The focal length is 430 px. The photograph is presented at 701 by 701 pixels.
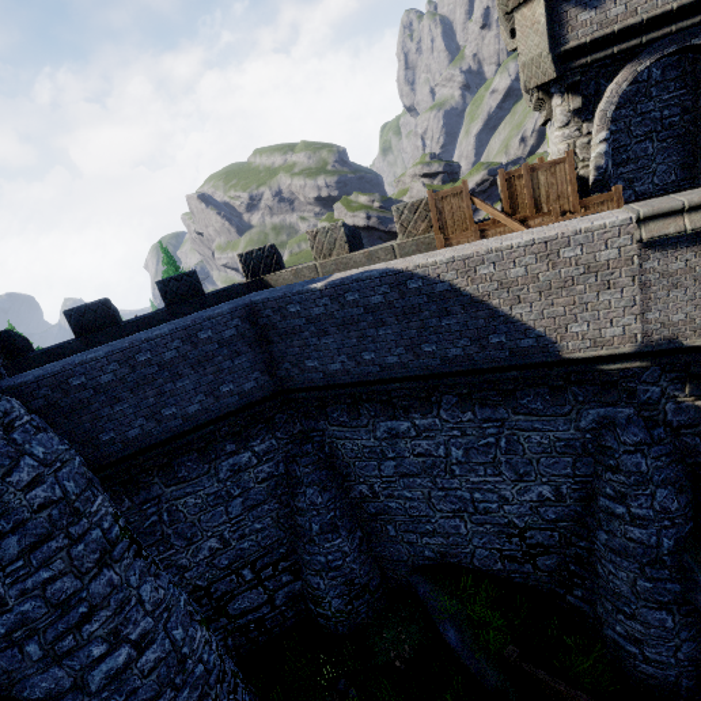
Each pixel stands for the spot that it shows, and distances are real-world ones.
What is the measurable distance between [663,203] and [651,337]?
2.40 meters

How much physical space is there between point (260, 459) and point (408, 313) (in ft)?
20.4

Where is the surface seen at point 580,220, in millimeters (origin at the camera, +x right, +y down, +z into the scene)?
(4375, -2452, 8560)

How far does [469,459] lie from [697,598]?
5260mm

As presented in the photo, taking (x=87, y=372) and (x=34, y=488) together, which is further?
(x=87, y=372)

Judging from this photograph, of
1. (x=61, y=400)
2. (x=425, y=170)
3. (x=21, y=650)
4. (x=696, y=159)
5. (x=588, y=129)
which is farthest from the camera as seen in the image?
(x=425, y=170)

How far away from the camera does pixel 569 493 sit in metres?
10.8

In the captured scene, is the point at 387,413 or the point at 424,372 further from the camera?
the point at 387,413

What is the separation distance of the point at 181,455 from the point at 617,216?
11245 mm

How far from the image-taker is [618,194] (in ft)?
36.2

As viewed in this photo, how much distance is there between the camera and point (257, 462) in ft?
40.9

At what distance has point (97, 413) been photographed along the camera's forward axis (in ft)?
33.0

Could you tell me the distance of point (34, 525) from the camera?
770cm

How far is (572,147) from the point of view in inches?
459

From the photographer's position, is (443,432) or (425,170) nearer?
(443,432)

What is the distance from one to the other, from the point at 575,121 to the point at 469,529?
11084mm

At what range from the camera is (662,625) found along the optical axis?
9.54 metres

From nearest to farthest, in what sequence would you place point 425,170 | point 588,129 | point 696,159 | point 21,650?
point 21,650, point 588,129, point 696,159, point 425,170

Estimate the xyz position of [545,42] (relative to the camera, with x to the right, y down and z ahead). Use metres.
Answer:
(4.50, -7.09, 10.56)

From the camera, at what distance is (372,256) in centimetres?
1373

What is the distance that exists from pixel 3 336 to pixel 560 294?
14.9 metres

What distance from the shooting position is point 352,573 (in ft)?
42.1

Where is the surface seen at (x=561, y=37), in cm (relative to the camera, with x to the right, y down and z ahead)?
(485, -719, 1053)
